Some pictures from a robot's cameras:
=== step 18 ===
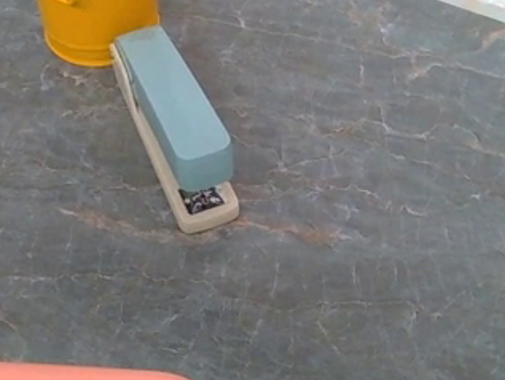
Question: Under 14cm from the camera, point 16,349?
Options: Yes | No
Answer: No

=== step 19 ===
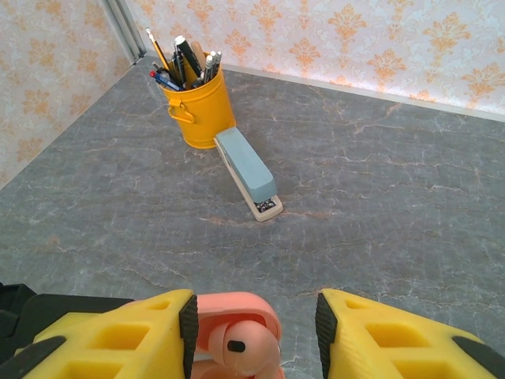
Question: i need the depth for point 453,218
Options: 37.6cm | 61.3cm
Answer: 37.6cm

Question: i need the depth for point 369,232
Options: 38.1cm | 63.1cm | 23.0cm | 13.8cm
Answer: 38.1cm

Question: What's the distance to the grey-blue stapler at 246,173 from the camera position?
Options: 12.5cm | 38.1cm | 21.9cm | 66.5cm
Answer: 38.1cm

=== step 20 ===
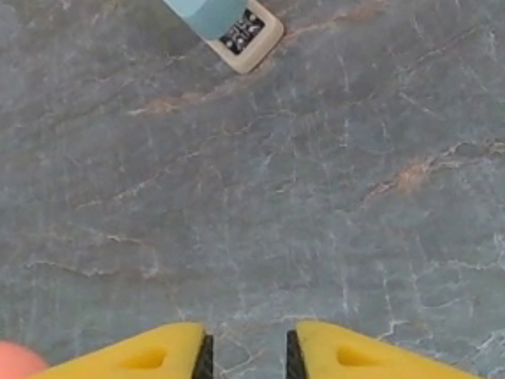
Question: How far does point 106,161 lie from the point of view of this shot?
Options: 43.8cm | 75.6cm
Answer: 43.8cm

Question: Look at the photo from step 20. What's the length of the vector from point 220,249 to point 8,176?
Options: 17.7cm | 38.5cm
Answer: 17.7cm

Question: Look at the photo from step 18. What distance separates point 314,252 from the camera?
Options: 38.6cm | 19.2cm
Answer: 38.6cm

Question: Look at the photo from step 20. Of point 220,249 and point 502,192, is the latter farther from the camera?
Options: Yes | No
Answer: No

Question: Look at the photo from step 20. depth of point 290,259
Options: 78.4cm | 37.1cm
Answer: 37.1cm

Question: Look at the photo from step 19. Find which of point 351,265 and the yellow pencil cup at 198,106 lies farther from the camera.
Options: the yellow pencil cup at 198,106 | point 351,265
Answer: the yellow pencil cup at 198,106

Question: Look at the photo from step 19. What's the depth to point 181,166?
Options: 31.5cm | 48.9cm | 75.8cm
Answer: 48.9cm

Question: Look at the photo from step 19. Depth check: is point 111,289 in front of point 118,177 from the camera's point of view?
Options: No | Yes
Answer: Yes

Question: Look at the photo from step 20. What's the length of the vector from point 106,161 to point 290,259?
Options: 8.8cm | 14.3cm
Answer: 14.3cm

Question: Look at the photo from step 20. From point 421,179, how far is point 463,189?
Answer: 2.1cm

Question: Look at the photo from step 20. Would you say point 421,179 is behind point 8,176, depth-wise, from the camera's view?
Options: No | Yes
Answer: No

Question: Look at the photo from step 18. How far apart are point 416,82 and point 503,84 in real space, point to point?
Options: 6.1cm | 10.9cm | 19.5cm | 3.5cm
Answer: 6.1cm

